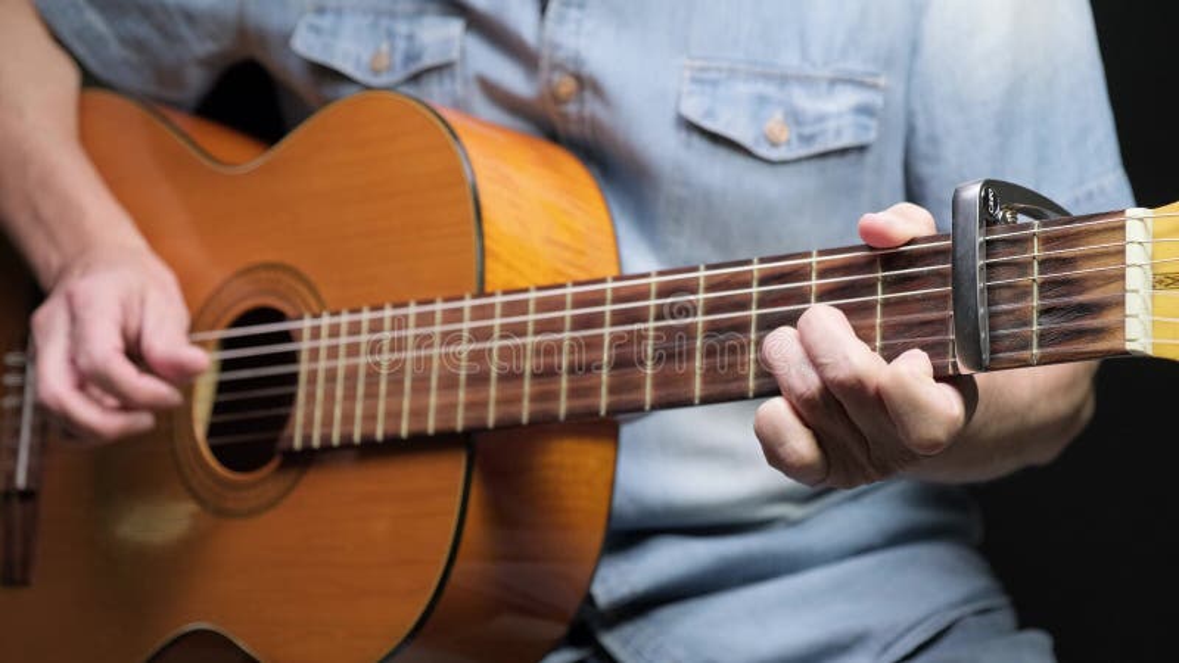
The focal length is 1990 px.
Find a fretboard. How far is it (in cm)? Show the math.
Position in the image: (688, 332)
Opposite edges: (298, 383), (1123, 273)
Apparent size = sqrt((1123 - 298)**2 + (383 - 273)**2) = 832 px
Actual size ~ 34.4 cm
Depth = focal length * actual size / apparent size = 1990 * 34.4 / 832 = 82.3 cm
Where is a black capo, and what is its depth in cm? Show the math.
Position in the image: (973, 257)
Opposite edges: (958, 367), (1001, 181)
Apparent size = sqrt((1001 - 958)**2 + (367 - 181)**2) = 191 px
Actual size ~ 6.9 cm
Depth = focal length * actual size / apparent size = 1990 * 6.9 / 191 = 71.9 cm
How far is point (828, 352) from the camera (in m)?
0.756
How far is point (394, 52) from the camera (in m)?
1.034
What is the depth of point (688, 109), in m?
0.943
